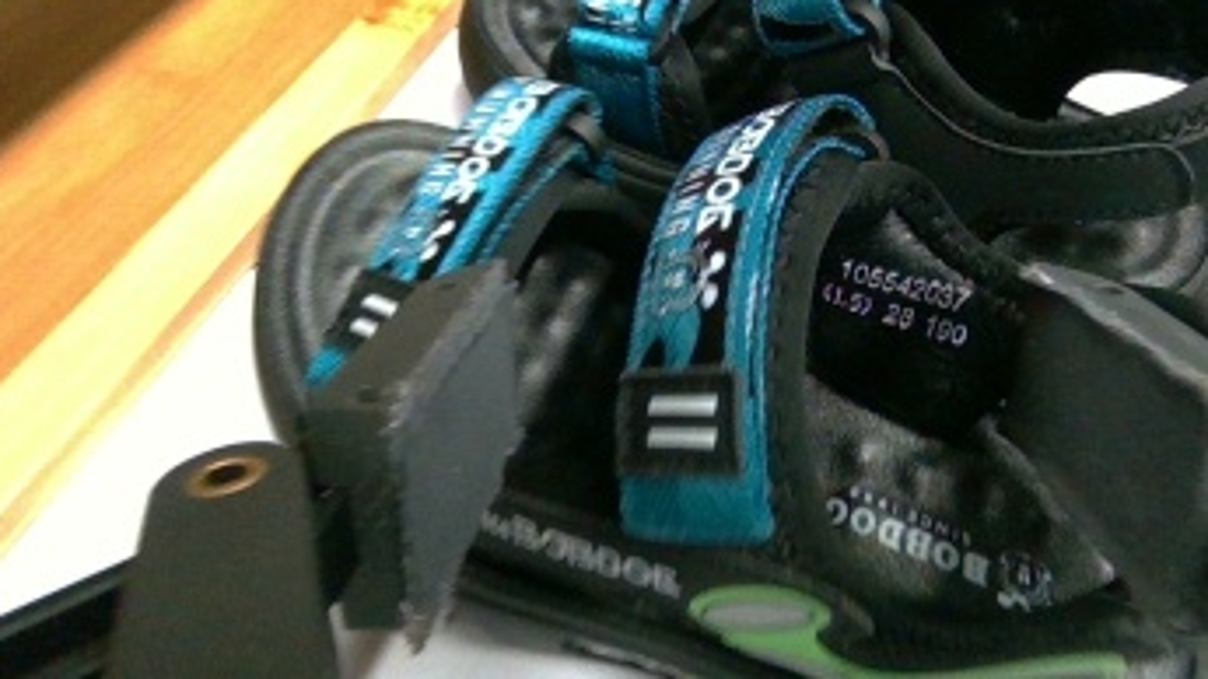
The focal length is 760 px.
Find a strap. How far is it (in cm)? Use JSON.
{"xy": [695, 442], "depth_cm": 9.4}
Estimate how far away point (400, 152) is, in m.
0.162
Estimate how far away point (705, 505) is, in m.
0.095
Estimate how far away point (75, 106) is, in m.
0.200
